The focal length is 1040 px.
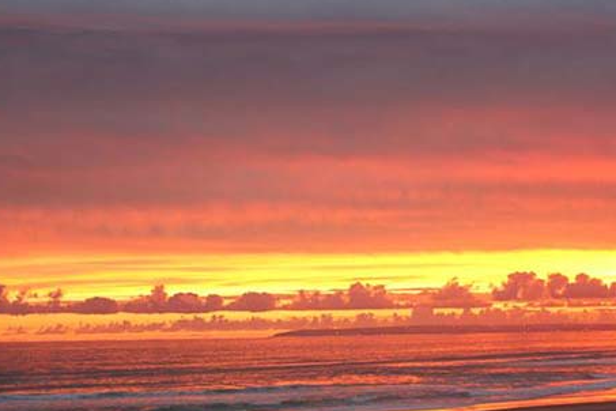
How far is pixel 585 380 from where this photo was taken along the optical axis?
217 feet

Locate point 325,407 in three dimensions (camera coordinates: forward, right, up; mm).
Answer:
(49919, 852, -9796)

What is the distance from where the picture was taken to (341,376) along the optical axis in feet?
252

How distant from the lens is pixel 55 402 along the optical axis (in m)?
54.9

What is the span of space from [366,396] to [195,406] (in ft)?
33.7

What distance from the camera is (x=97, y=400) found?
55.1 m

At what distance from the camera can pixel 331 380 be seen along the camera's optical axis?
71710 millimetres

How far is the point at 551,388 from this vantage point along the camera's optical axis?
60.1 metres

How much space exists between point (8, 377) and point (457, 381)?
33178mm

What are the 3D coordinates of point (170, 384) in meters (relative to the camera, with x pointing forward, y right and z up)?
(69.70, -9.23, -12.03)

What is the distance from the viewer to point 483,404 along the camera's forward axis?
49.9 meters

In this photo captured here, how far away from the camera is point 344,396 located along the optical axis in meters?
56.5

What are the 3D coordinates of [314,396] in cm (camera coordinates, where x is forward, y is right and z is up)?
(5688, 37, -1055)

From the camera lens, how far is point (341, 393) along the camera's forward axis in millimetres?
58620
